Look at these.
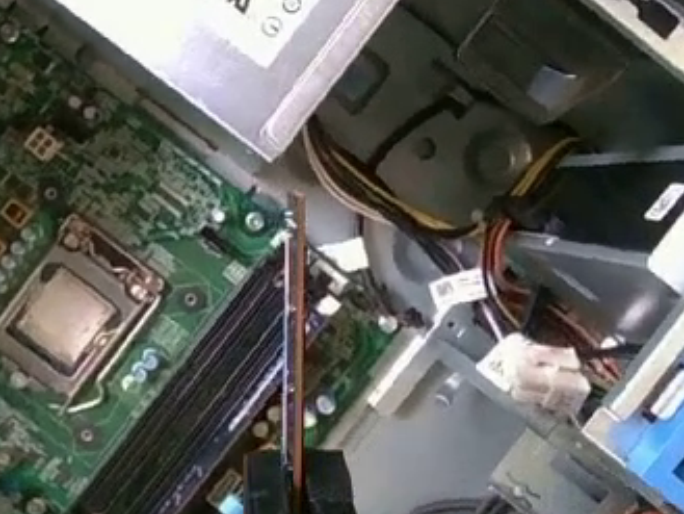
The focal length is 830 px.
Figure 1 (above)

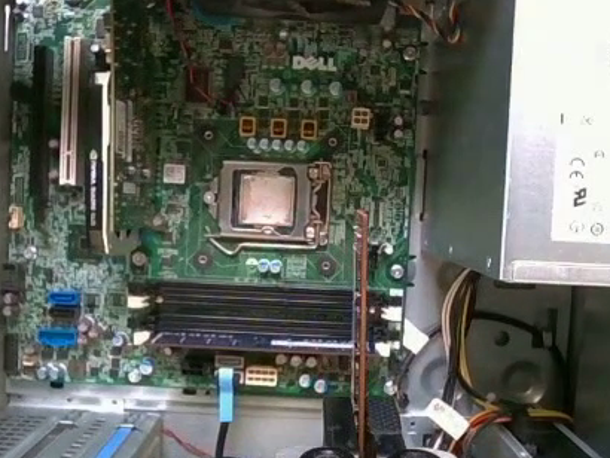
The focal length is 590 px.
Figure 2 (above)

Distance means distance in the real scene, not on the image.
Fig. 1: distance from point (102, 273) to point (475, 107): 178 mm
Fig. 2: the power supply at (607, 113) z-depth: 214 mm
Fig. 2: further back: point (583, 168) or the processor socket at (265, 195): the processor socket at (265, 195)
